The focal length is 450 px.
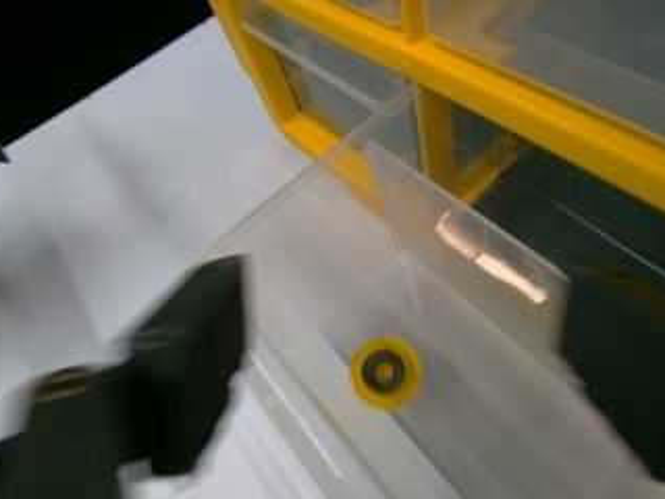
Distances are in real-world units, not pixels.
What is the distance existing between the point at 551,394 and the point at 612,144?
4.81 inches

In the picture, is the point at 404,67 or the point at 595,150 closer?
the point at 595,150

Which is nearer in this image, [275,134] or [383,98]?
[383,98]

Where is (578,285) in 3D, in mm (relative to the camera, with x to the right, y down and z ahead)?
(46, 7, 82)

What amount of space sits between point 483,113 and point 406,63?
0.109 feet

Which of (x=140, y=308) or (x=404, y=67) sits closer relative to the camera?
(x=404, y=67)

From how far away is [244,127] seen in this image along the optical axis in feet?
1.103

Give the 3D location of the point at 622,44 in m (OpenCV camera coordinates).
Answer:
(0.063, -0.045, 0.095)

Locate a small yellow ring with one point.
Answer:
(387, 373)

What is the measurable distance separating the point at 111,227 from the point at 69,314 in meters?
0.064

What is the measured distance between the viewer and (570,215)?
0.667 feet

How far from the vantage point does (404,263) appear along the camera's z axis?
241 mm

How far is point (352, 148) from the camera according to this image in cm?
15.7

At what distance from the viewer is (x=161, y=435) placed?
0.064 m

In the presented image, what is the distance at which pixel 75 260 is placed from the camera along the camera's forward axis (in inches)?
12.23

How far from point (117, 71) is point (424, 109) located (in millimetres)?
403

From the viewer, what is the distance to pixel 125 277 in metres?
0.290

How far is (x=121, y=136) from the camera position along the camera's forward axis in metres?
0.371
